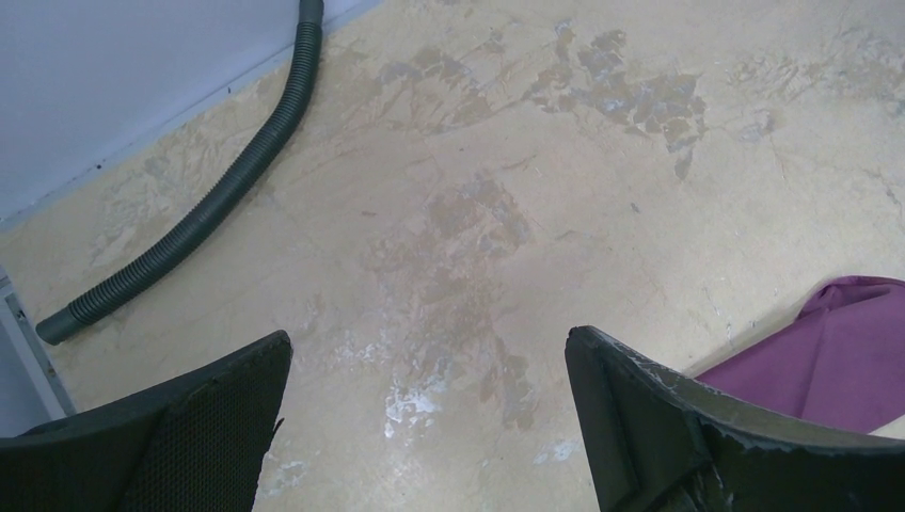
If I widen the canvas only on the side where the black hose at (142,272) lies relative to the gripper, do I extend the left or right edge?
Answer: Left.
Suppose the gripper grabbed at its current spot and missed the black hose at (142,272); from the camera's view, was the miss to the right or left of the black hose at (142,272)?
Answer: Right.
